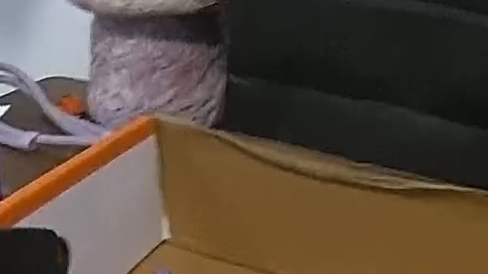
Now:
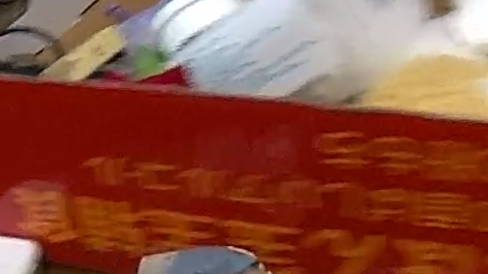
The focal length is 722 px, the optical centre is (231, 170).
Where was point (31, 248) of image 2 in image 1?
out of view
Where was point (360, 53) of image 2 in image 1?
out of view
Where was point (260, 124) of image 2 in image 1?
out of view
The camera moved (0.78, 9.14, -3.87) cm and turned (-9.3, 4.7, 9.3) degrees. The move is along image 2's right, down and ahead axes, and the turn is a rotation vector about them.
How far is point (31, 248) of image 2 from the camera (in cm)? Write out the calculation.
Same point in image 1: out of view, so can't triangulate
Estimated depth ≈ 21.7 cm
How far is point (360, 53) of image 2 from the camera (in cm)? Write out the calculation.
Same point in image 1: out of view, so can't triangulate
Estimated depth ≈ 20.1 cm
